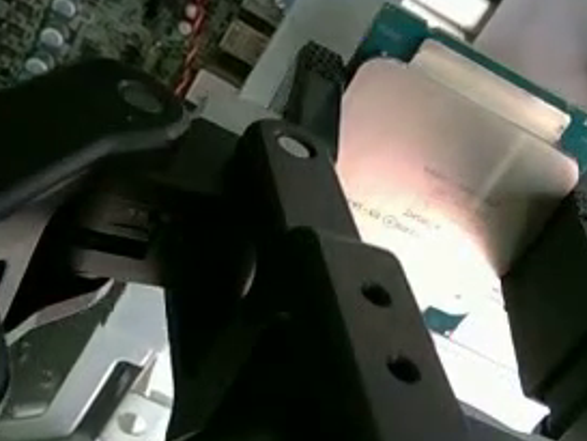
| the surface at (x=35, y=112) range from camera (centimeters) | 9.9 |
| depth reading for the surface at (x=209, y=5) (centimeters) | 30.7 |
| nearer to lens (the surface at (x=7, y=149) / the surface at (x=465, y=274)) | surface at (x=7, y=149) |
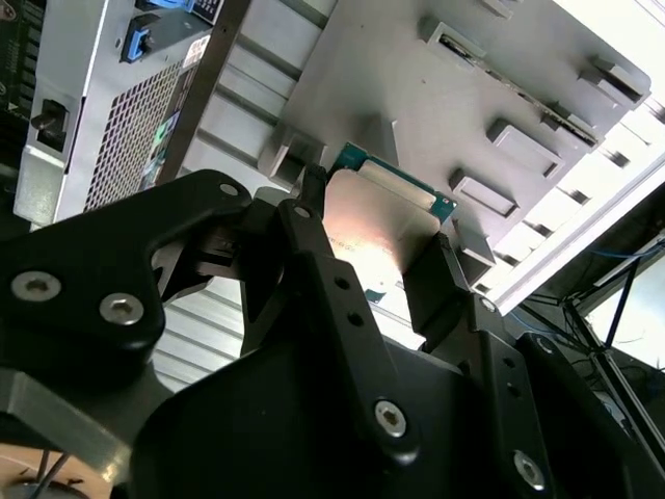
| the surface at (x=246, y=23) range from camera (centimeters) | 28.1 |
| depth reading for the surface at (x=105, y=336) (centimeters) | 6.1 |
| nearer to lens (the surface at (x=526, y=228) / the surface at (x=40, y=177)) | surface at (x=40, y=177) |
